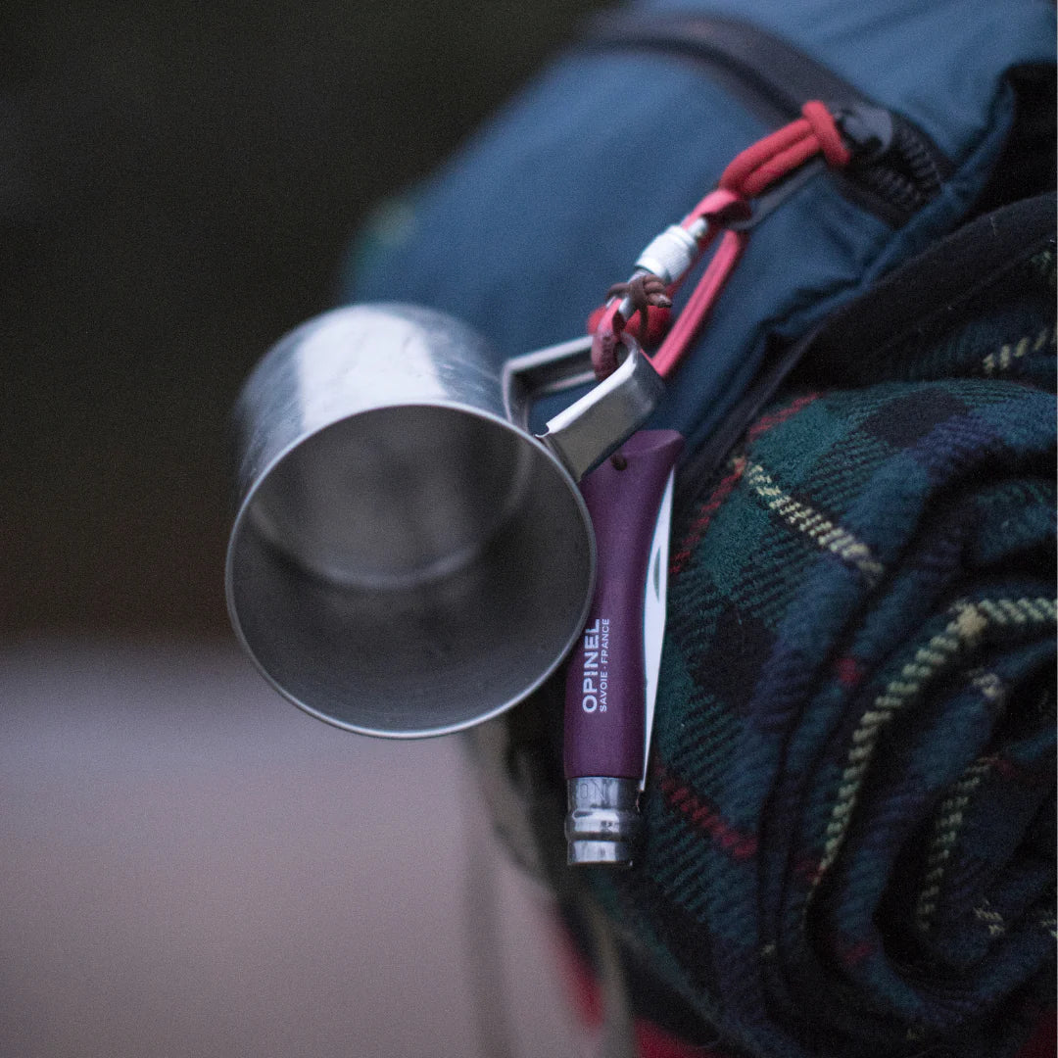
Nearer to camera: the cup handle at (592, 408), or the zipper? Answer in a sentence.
That's the cup handle.
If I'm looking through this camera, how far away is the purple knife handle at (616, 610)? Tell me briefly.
39.3 cm, roughly.
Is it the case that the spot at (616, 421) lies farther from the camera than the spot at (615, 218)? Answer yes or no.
No.
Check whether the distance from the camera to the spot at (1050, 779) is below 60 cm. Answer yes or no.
Yes.
